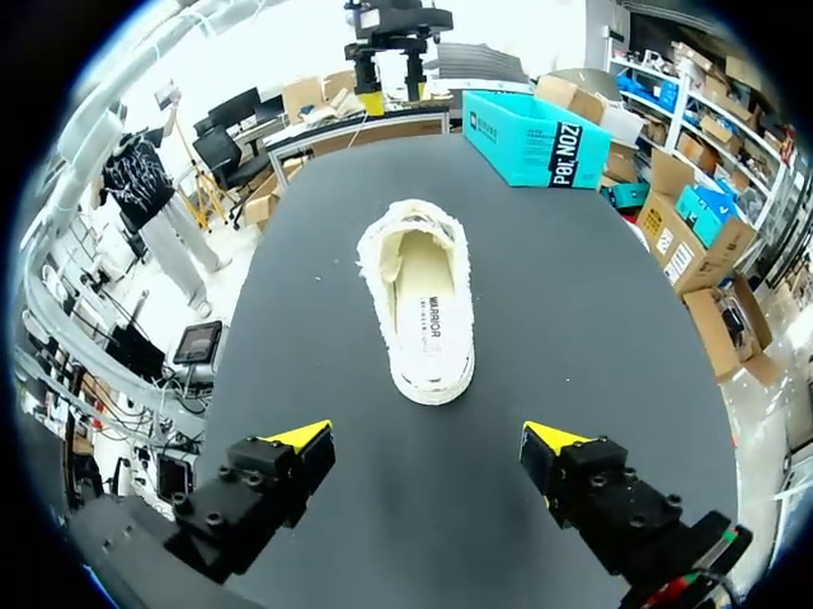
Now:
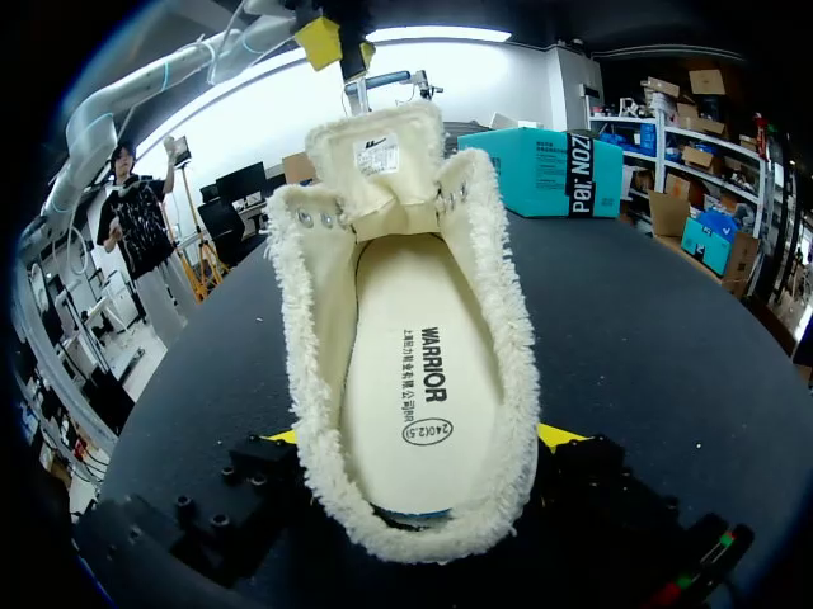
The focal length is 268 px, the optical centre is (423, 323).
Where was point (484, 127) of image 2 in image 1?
[494, 51]
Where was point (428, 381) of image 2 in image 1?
[432, 327]
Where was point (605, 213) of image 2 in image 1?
[584, 185]
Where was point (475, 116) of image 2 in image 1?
[487, 40]
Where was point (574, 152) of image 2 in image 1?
[562, 138]
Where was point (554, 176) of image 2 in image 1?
[540, 156]
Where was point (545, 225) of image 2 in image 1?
[526, 194]
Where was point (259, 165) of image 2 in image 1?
[253, 90]
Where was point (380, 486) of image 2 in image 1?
[412, 369]
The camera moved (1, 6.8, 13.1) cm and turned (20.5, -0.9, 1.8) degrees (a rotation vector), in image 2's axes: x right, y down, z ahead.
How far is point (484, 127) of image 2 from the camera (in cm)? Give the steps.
Match in image 1: (494, 51)
Lens distortion: too large to triangulate
Estimated depth ≈ 230.6 cm
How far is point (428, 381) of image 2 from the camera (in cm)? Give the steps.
Match in image 1: (432, 327)
Lens distortion: small
Corrected for the turn = (432, 327) rotated by (-20.5, 0.9, -1.8) degrees = (439, 427)
Shift in y = 427 - 381 = 46 px
Pixels from centre = 427 - 323 = 104 px
Depth = (focal length · move down - pixels from centre · move ahead) / shift = (268 · 6.8 - 104 · 13.1) / 46 = (1822.4 - 1362.4) / 46 = 460 / 46 = 10.0 cm
